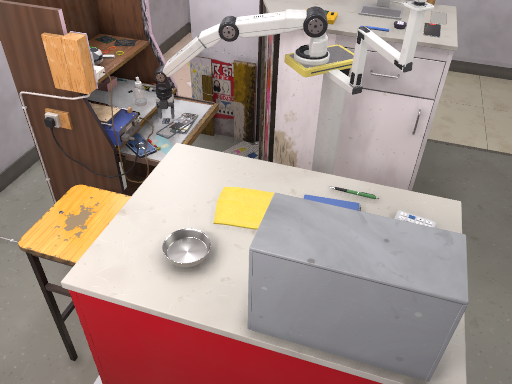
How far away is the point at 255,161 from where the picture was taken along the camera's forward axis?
1.410 m

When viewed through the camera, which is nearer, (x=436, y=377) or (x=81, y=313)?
(x=436, y=377)

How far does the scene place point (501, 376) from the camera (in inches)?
75.04

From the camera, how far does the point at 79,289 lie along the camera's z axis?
1.034 meters

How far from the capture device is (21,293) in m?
2.170

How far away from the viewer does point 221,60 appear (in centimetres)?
290.3

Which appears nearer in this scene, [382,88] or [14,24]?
[14,24]

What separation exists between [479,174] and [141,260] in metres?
2.535

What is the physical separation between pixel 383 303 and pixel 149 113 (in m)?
1.497

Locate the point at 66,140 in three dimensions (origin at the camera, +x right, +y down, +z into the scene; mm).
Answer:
(-747, -203, 1846)

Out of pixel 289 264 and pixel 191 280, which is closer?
pixel 289 264

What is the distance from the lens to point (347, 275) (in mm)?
772

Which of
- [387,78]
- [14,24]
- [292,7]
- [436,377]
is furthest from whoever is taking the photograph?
[292,7]

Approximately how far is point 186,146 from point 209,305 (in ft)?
2.013

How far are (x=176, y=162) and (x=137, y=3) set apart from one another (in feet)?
3.209

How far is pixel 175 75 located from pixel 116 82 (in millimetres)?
1805

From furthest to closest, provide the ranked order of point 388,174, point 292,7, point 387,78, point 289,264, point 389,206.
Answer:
1. point 388,174
2. point 292,7
3. point 387,78
4. point 389,206
5. point 289,264

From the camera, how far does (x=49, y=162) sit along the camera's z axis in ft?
6.427

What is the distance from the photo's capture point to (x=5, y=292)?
2172mm

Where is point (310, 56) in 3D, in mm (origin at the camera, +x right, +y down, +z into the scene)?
(204, -507, 1753)

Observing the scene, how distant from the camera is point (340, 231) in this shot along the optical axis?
2.757 ft

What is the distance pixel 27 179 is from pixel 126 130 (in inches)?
52.77

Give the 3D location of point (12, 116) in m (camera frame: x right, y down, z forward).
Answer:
(-1.405, -0.436, 2.703)
